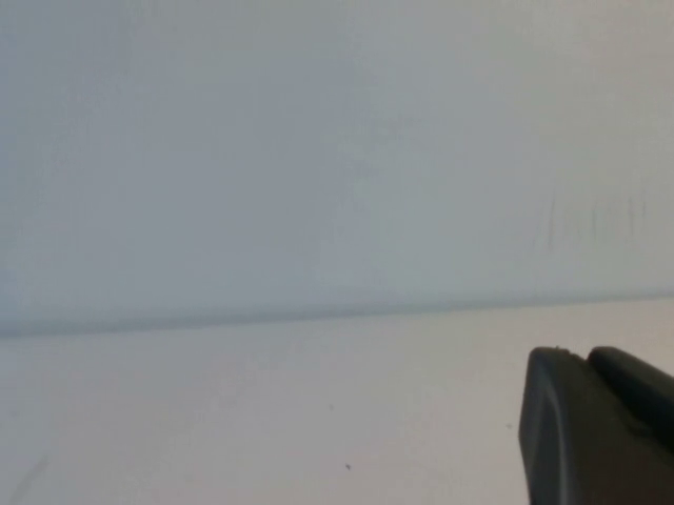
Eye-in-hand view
Q: What's the depth to the point at (540, 135) in cm?
A: 63.6 cm
Q: Taking 200 cm as the threshold, is the point at (84, 360) beyond it from the camera?
A: no
Q: what's the real distance the point at (495, 87) to the point at (612, 60)
(Unit: cm)
A: 11.2 cm
